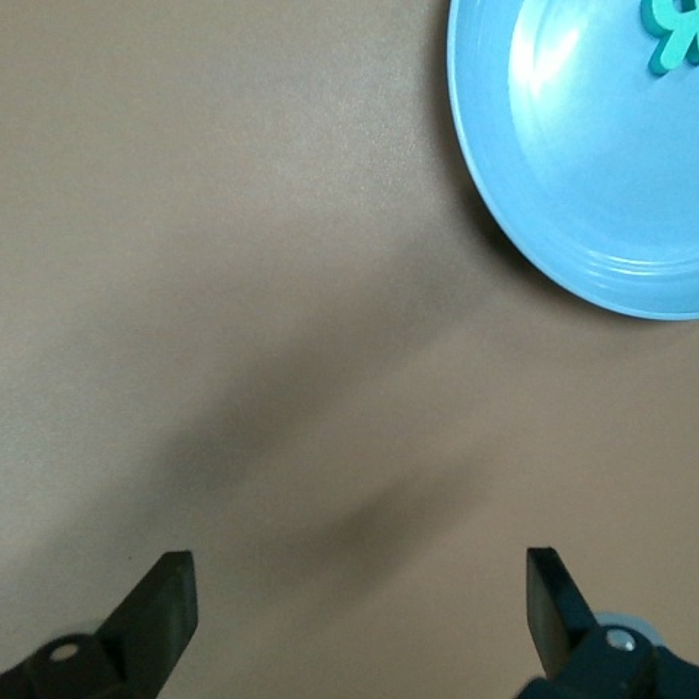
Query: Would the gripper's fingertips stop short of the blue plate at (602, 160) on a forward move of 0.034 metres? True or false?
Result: true
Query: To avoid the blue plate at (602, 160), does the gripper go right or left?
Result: left
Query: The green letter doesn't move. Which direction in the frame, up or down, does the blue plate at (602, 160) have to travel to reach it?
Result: up
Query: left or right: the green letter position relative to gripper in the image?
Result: right
